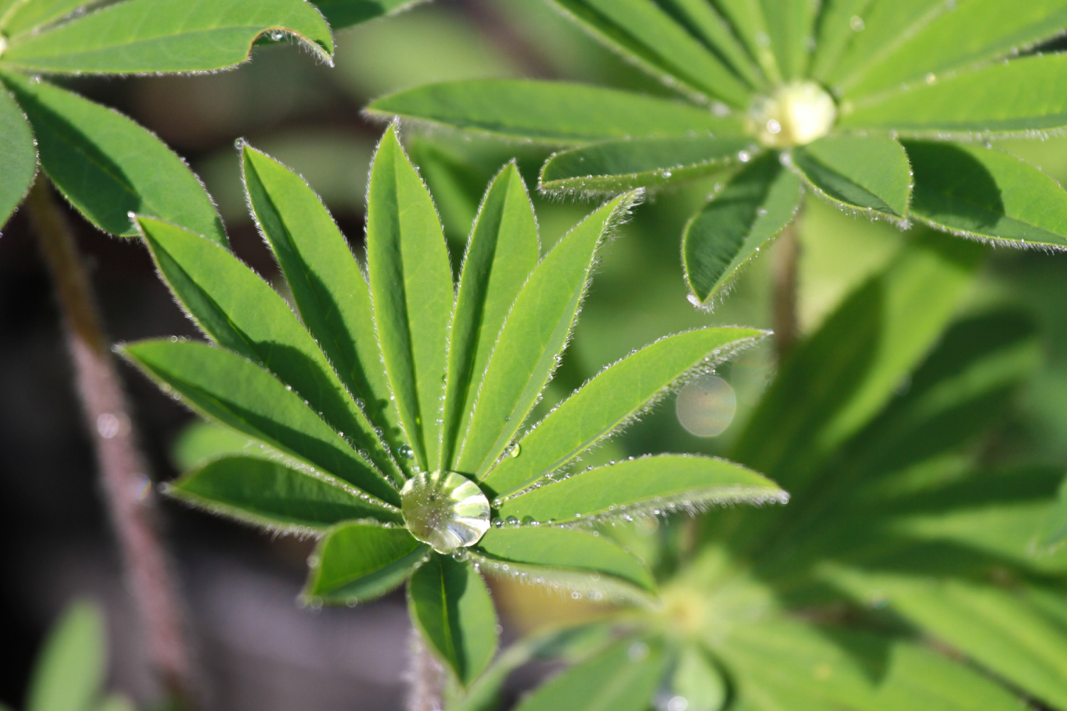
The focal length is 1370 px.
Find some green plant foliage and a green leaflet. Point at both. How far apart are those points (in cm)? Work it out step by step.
Green plant foliage: at (431, 404), depth ~ 12.1 cm
Green leaflet: at (550, 111), depth ~ 13.5 cm
Gap across the image ~ 3.0 cm
Depth gap = 13.5 - 12.1 = 1.4 cm
Total distance = sqrt(gap across the image**2 + depth gap**2) = sqrt(3.0**2 + 1.4**2) = 3.3 cm
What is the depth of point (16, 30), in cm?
13.1
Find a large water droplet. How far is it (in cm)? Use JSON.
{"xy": [445, 510], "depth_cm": 11.6}
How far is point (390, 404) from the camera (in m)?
0.12
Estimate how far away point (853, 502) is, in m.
0.16
